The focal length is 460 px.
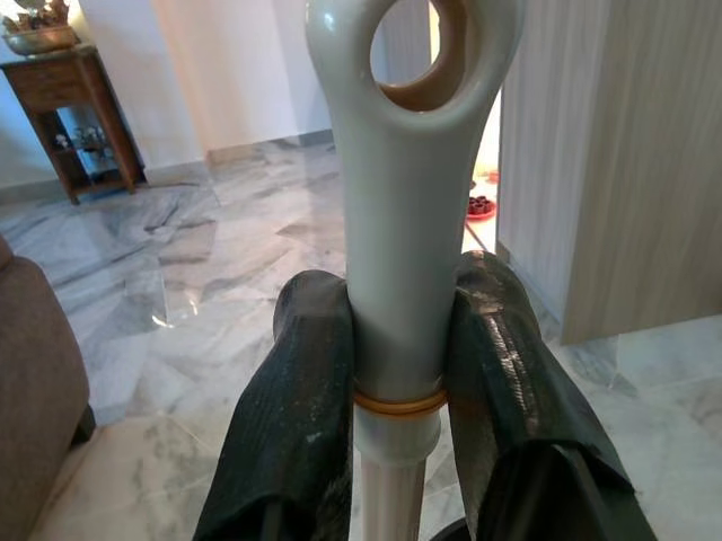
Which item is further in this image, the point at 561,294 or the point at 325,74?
the point at 561,294

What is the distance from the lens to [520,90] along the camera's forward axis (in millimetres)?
1077

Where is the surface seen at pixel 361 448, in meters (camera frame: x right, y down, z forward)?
(-0.001, 0.043, 0.110)

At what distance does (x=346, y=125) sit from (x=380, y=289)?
2.7cm

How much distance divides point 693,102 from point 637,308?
48.0cm

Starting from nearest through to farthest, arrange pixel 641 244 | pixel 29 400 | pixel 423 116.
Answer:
pixel 423 116 → pixel 29 400 → pixel 641 244

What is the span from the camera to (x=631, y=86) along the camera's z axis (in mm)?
817

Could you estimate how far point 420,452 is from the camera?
110 mm

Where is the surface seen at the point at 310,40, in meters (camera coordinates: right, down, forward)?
(-0.008, -0.032, 0.064)

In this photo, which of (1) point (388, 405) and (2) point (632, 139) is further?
(2) point (632, 139)

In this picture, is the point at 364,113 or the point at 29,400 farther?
the point at 29,400

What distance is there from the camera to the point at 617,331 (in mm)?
1134

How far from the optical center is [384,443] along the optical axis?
102mm

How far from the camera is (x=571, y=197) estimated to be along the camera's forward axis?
95.3cm

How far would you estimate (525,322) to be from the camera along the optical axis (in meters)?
0.079

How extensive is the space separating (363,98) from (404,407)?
0.059m

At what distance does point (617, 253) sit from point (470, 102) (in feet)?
3.540

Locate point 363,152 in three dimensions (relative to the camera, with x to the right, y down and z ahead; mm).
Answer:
(0, -16, 65)

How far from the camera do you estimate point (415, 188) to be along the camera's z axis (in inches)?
2.66

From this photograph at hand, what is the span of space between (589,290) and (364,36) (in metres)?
1.113

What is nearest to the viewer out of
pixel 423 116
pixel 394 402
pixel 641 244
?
pixel 423 116

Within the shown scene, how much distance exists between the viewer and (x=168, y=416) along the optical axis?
3.582 feet

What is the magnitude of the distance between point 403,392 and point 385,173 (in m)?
0.044
